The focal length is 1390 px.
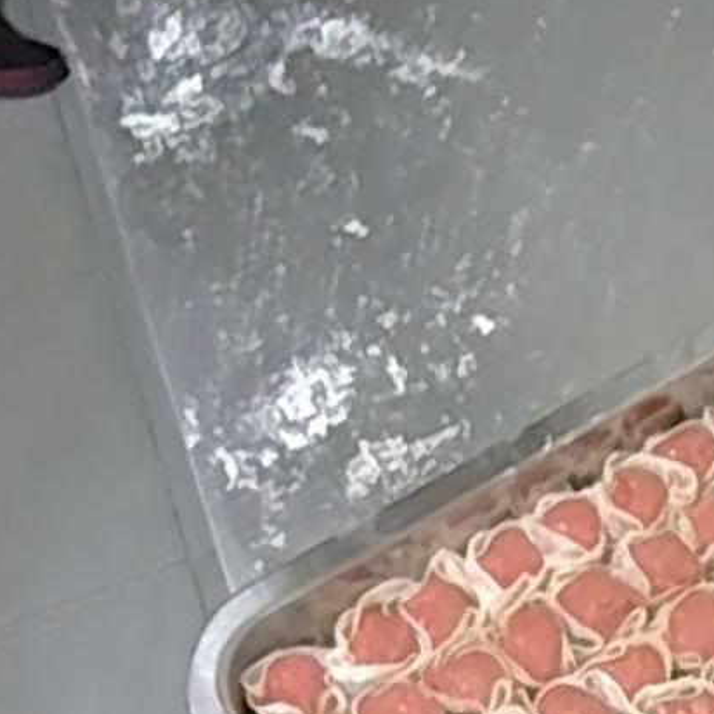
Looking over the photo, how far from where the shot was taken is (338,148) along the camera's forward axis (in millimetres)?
671

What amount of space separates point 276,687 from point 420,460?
0.411ft

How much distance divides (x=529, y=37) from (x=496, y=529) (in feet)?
0.922

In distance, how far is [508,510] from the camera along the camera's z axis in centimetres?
53.2

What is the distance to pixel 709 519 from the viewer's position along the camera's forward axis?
1.704ft

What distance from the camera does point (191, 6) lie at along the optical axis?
723mm

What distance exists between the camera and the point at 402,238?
2.100 feet

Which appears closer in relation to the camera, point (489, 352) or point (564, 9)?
point (489, 352)

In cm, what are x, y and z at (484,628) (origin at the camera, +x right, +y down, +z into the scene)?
(4.7, 9.9, 50.3)

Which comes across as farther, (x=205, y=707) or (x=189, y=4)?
(x=189, y=4)

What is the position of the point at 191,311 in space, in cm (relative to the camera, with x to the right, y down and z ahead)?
(-7.4, -2.0, 62.9)

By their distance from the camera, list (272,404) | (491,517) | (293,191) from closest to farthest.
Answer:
(491,517) < (272,404) < (293,191)

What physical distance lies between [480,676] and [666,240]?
236 mm

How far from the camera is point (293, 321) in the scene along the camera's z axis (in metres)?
0.618

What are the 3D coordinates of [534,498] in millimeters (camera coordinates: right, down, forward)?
(69, 55, 535)

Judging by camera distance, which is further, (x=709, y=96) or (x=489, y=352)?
(x=709, y=96)

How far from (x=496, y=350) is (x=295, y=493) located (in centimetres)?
10.9

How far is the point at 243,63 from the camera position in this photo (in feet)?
2.293

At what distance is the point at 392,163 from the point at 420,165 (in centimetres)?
1.3

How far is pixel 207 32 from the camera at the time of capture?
2.337 feet

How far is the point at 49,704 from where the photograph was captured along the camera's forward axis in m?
1.402

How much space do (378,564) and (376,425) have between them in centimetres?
8.7

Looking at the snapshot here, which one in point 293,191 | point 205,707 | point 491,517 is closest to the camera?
point 205,707
